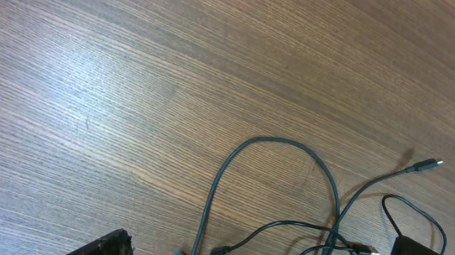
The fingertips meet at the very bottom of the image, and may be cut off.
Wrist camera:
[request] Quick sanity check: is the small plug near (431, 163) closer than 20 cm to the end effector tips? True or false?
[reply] False
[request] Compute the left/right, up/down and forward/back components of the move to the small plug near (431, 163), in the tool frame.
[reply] 20.9 cm right; 9.1 cm down; 22.8 cm forward
